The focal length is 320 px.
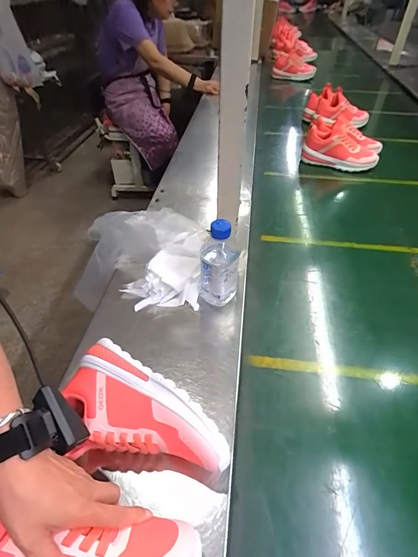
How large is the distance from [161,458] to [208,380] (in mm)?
123

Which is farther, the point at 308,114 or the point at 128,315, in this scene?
the point at 308,114

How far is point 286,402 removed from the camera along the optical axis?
0.48 meters

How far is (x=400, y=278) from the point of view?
2.243ft

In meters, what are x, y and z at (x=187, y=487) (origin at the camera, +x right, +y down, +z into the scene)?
(-0.027, 0.257, 0.383)

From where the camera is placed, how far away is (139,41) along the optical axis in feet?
4.82

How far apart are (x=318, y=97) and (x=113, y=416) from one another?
1.30m

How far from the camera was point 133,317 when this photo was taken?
22.52 inches

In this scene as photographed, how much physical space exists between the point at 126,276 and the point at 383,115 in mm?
1351

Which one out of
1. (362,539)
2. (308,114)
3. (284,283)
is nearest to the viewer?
(362,539)

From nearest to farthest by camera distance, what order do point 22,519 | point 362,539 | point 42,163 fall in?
point 22,519, point 362,539, point 42,163

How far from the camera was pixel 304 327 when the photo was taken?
585 mm

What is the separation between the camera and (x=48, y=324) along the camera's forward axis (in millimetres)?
1425

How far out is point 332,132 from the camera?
38.91 inches

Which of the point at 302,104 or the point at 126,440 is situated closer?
the point at 126,440

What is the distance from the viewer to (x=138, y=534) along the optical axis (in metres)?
0.29

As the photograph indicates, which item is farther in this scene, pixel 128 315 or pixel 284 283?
pixel 284 283

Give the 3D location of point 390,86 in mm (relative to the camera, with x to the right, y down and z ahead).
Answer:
(889, -934, 1611)

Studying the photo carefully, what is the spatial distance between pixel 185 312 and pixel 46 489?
13.80 inches

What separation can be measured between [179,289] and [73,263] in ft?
4.42

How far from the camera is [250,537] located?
366 mm

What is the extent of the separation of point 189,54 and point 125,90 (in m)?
0.70

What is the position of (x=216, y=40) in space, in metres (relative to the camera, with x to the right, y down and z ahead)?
(0.041, -1.366, 1.921)
